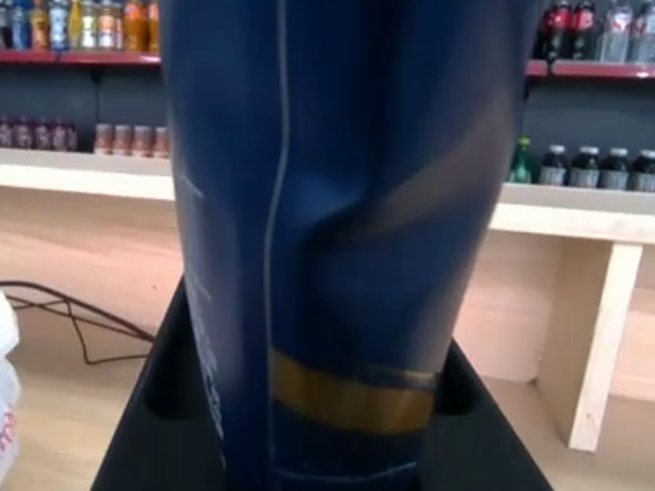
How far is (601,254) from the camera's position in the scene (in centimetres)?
42.8

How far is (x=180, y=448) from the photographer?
0.072 meters

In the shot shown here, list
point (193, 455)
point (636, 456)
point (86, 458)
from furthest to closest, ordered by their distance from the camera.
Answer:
1. point (636, 456)
2. point (86, 458)
3. point (193, 455)

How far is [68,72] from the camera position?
1910 mm

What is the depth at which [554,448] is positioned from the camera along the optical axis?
44.4cm

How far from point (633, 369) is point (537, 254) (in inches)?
4.85

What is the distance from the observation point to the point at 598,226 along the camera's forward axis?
0.413 metres

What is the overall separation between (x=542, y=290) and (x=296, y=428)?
49.2cm

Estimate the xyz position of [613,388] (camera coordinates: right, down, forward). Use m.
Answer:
(0.241, 0.123, 0.519)

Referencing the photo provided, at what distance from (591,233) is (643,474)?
172mm

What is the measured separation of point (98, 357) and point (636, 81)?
69.83 inches

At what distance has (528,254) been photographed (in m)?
0.512

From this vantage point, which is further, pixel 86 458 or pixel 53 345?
pixel 53 345

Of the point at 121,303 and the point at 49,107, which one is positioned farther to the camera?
the point at 49,107

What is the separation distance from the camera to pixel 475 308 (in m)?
0.537

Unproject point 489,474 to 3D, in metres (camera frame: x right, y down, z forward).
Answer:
(0.020, 0.029, 0.075)

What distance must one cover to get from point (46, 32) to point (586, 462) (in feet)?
6.357

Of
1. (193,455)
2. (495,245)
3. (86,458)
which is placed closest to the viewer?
(193,455)

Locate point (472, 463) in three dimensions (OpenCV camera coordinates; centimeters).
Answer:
(1.8, 2.8, 7.6)

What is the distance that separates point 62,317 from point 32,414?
189 mm

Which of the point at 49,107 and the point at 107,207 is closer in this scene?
the point at 107,207

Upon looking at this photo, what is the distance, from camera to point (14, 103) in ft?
6.352

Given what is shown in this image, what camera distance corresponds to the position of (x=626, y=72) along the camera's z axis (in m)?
1.704
